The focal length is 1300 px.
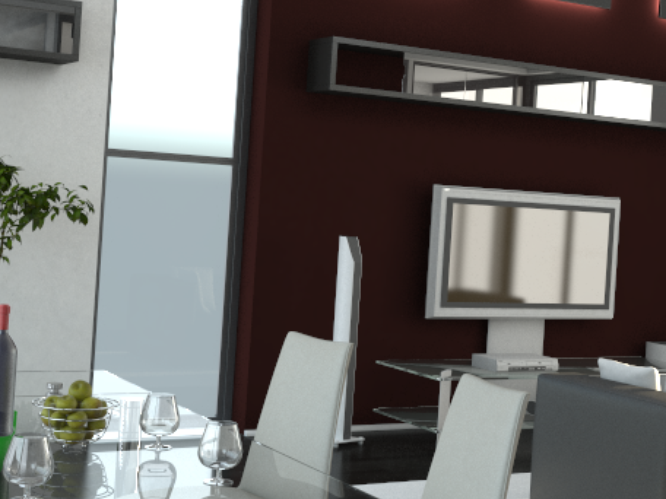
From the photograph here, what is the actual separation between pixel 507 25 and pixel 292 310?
228cm

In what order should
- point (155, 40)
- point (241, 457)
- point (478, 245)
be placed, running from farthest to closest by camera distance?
point (478, 245)
point (155, 40)
point (241, 457)

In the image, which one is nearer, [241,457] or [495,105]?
[241,457]

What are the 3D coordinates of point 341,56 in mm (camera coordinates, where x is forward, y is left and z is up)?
(7603, -49, 1136)

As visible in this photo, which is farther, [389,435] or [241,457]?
[389,435]

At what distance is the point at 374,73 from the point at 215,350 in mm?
1875

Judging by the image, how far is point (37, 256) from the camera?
6902mm

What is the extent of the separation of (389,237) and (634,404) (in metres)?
2.93

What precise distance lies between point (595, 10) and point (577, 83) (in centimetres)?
69

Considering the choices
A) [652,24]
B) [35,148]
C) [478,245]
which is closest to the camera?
[35,148]

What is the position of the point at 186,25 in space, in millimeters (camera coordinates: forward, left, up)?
(7399, 821, 1267)

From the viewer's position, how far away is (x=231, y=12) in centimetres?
751

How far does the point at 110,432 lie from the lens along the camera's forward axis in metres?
3.47

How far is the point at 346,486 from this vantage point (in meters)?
2.94

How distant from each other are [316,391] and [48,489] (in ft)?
3.79

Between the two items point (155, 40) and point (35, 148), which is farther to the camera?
point (155, 40)

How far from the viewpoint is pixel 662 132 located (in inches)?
344

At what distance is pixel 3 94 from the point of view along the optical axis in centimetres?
677

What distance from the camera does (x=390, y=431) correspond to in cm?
783

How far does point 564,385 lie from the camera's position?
5.53m

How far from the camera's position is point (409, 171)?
7863 millimetres

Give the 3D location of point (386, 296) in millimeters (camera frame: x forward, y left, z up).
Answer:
(7843, -325, -286)

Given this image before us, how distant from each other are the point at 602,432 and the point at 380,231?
280 centimetres
